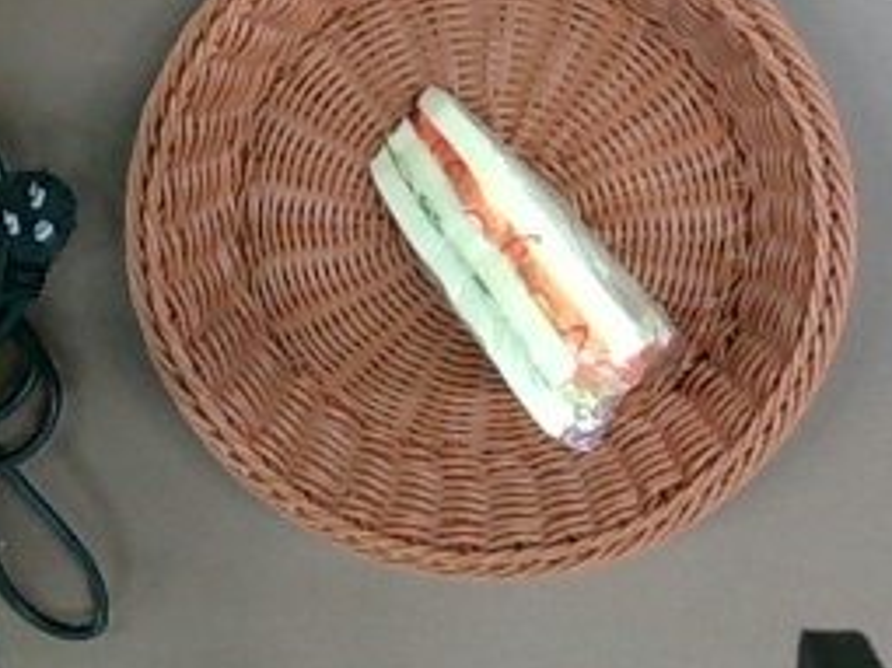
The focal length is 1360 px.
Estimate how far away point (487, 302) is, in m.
0.507
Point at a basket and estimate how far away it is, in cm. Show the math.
Position in the image: (575, 12)
Endpoints: (127, 227), (855, 227)
Size in pixels = 855 - 127 = 728 px
True size ~ 29.0 cm
Distance = focal length * true size / size in pixels = 1360 * 29.0 / 728 = 54.2 cm
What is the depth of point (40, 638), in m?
0.653
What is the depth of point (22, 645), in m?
0.654
